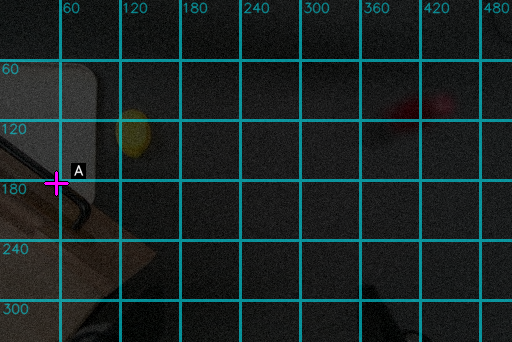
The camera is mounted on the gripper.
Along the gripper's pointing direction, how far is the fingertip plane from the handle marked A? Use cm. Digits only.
19.3
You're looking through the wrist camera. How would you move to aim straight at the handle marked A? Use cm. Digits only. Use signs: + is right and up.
[-22.4, 2.3]
